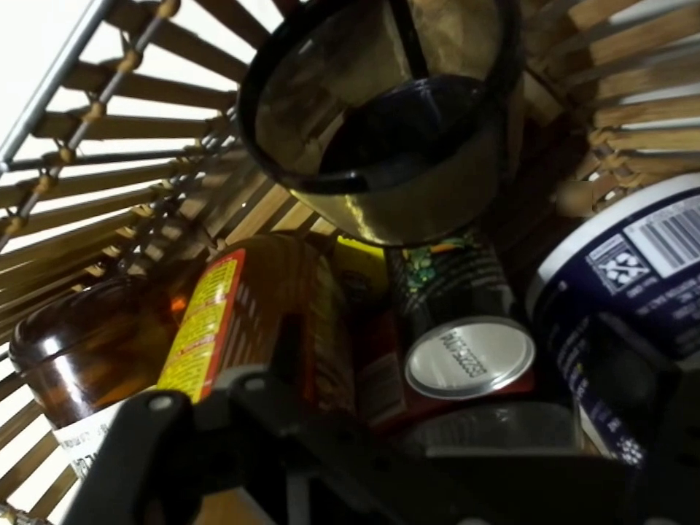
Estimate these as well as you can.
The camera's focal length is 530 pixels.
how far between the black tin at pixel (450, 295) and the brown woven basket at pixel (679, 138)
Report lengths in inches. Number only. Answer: 3.8
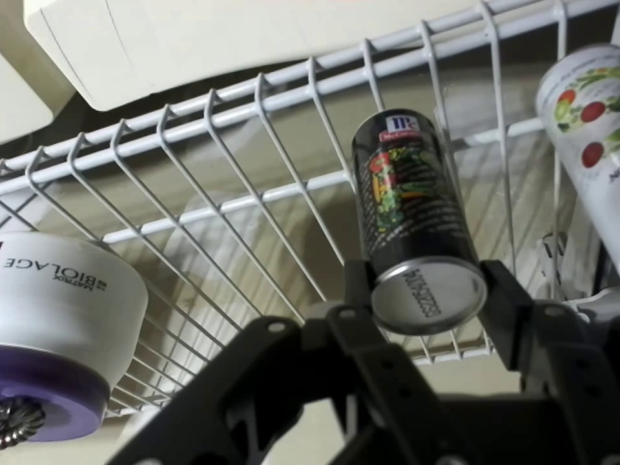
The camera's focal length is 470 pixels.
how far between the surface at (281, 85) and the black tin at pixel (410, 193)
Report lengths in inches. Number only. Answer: 3.6
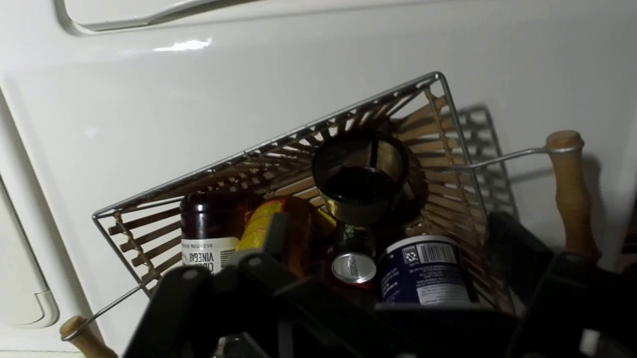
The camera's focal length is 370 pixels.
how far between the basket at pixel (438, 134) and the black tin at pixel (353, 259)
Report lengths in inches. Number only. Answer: 5.4
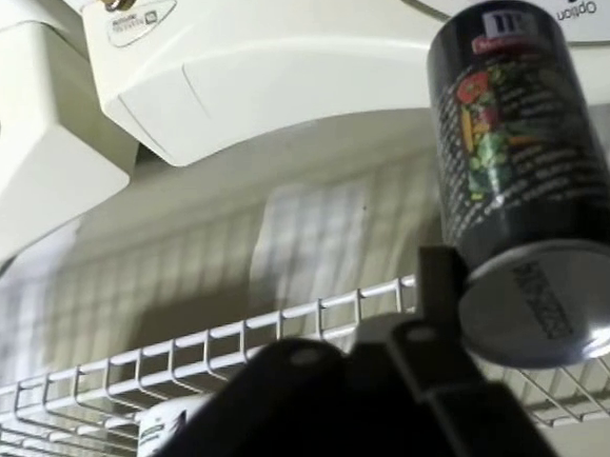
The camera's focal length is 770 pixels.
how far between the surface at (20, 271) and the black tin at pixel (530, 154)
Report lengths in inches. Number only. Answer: 40.2
